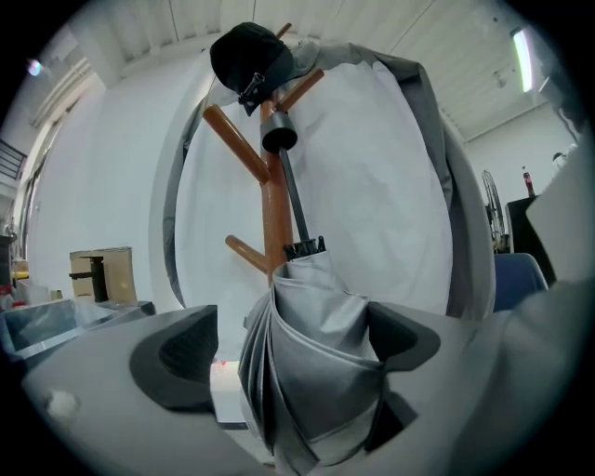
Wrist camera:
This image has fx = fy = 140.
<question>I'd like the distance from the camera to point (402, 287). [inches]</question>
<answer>5.1in</answer>
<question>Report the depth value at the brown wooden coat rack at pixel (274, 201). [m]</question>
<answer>0.147m</answer>
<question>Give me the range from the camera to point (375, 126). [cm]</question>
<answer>14.2cm</answer>
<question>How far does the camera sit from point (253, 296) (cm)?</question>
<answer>19.8cm</answer>
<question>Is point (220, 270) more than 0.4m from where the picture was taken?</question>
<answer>nope</answer>
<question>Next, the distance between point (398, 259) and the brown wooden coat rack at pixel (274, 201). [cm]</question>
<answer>15.0cm</answer>
